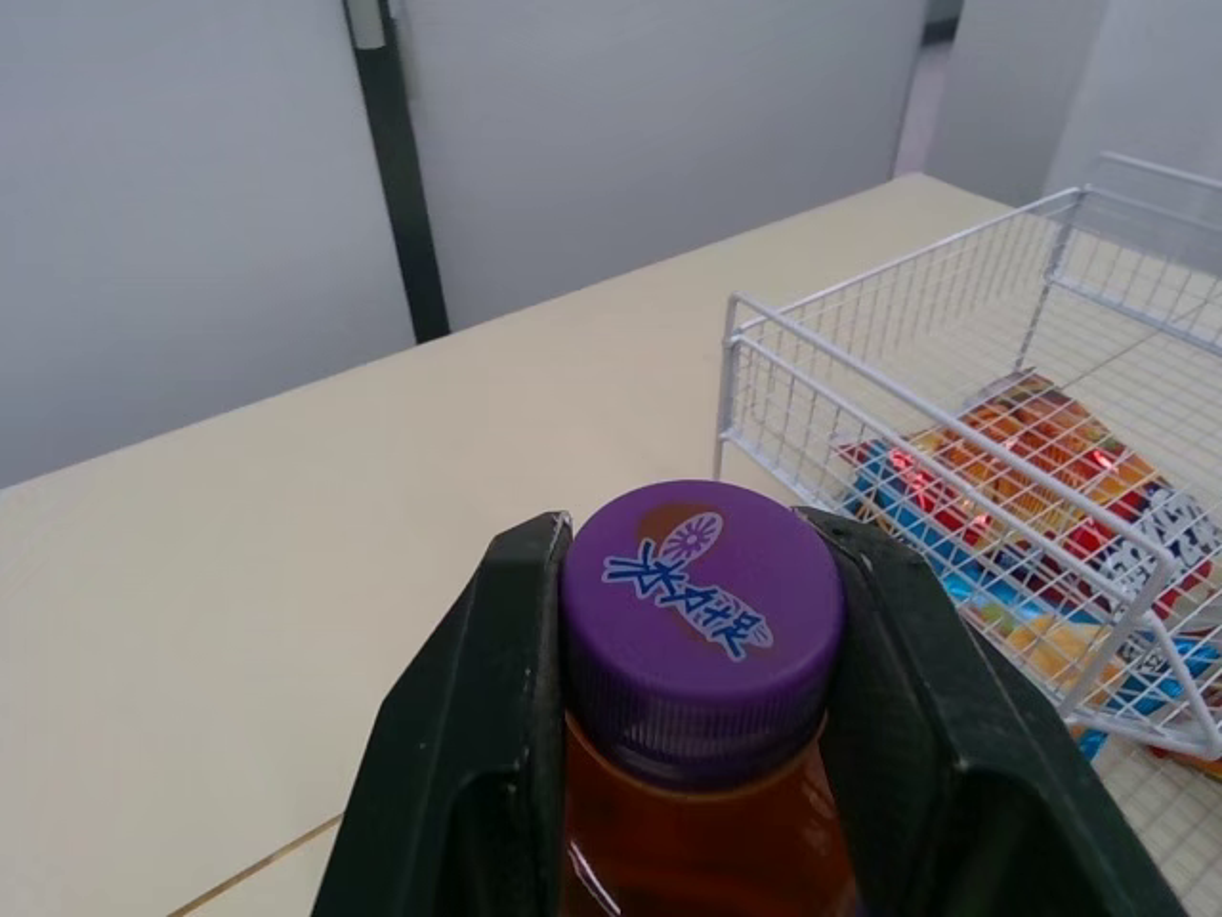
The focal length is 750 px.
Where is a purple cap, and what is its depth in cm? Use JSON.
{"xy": [701, 606], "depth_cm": 7.5}
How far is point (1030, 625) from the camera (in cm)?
31.6
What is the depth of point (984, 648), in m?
0.07
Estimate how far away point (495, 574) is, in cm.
7.5
